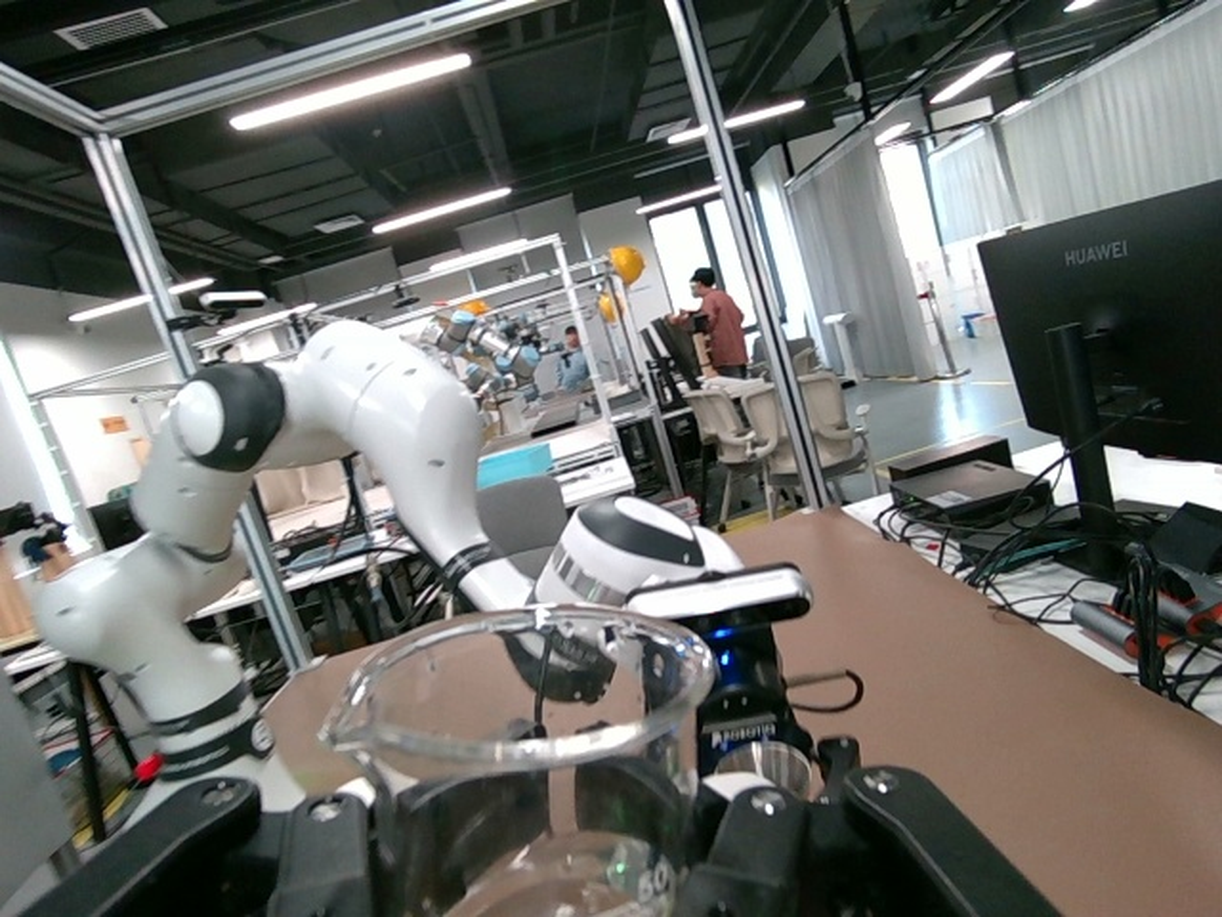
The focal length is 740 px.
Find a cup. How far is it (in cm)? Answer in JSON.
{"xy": [527, 744], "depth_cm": 9.9}
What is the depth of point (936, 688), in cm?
81.0
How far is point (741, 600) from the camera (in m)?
0.392
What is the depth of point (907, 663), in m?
0.874
